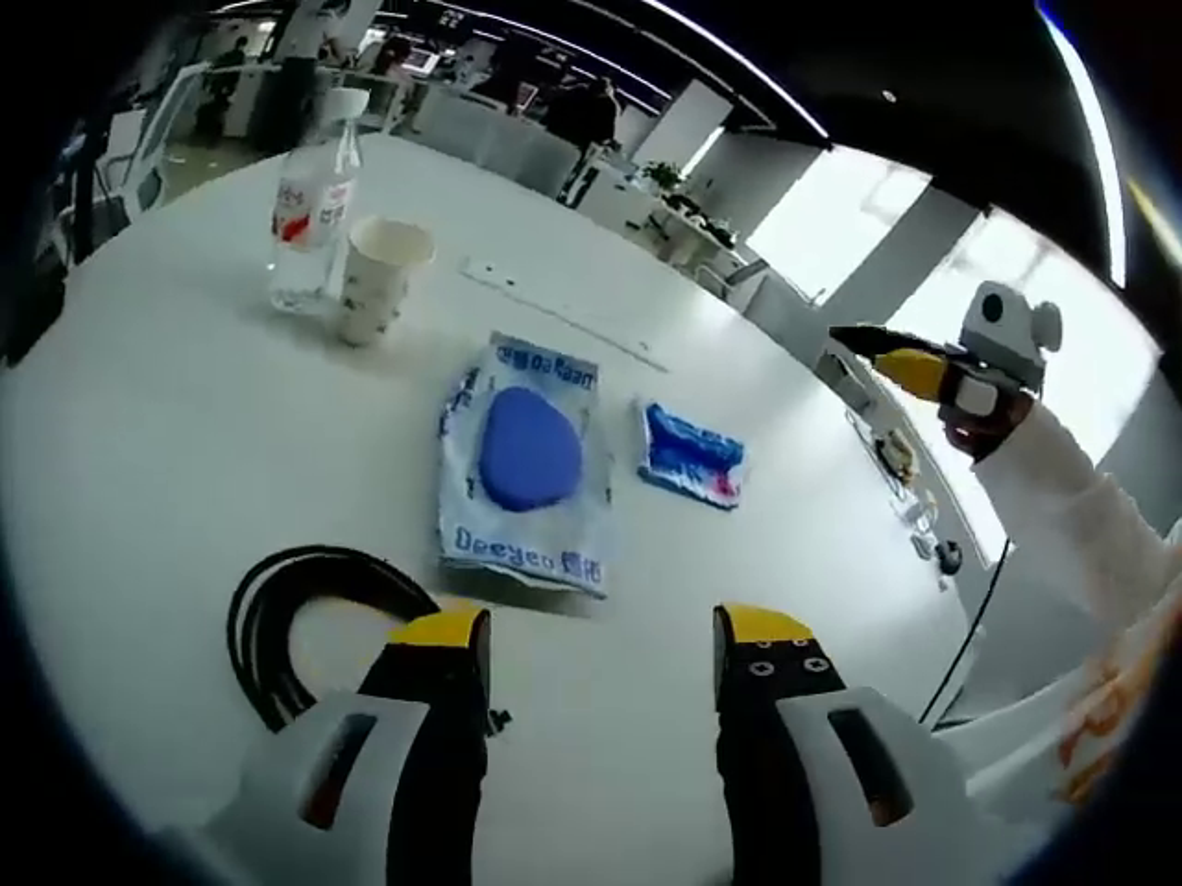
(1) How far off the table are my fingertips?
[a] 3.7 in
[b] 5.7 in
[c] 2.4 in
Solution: [a]
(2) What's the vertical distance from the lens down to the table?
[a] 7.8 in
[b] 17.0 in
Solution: [a]
